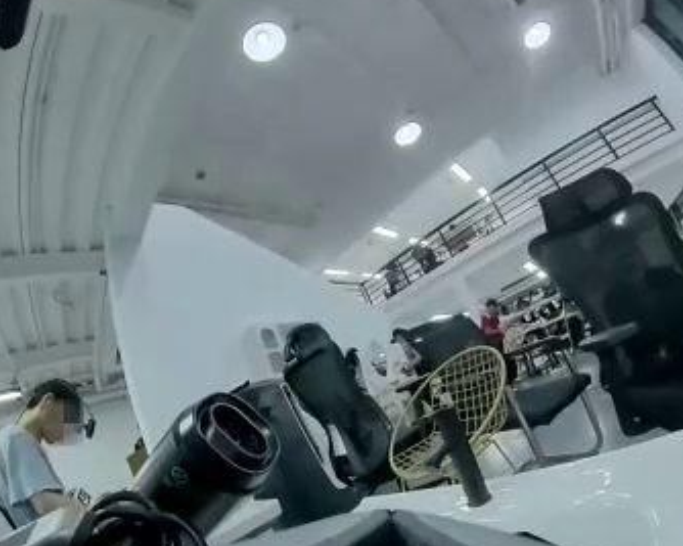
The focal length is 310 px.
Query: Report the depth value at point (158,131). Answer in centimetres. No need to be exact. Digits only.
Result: 168
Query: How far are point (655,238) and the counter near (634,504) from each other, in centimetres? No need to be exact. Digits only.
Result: 97
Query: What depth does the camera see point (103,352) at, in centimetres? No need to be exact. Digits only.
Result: 333
